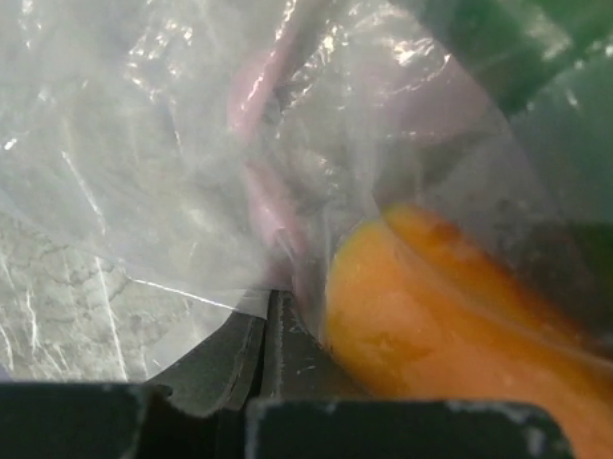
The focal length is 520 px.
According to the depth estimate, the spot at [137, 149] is 144 mm from the camera.
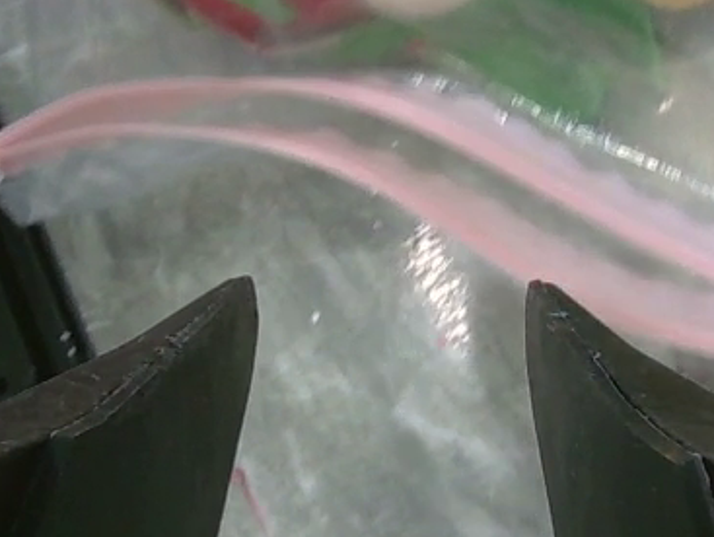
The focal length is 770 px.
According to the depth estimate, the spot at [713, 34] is 201 mm from the camera.
